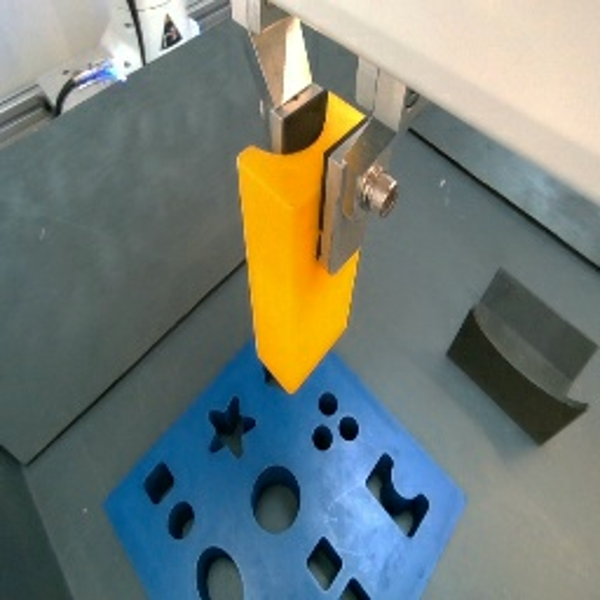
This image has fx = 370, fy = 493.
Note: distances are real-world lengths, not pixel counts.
Question: How long would a straight line from point (486, 563) to point (97, 294) be?
Answer: 43.7 centimetres

Question: Does the photo show a long orange bar?
Answer: yes

